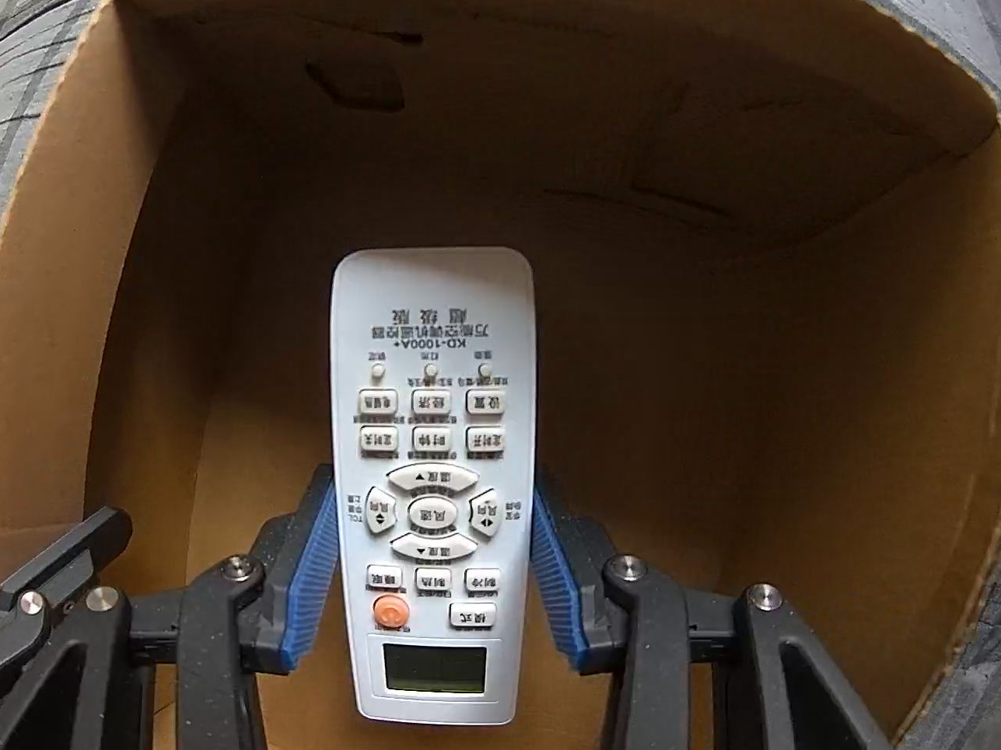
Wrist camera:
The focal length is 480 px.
The width across the white remote control works out to 0.045 meters.
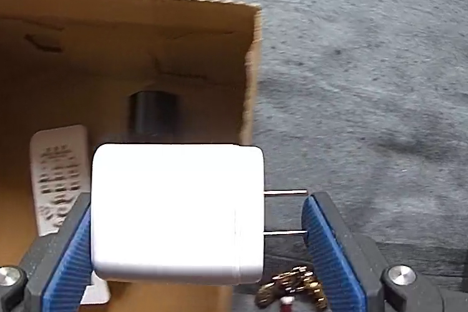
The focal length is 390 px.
The width across the white charger works out to 0.049 meters.
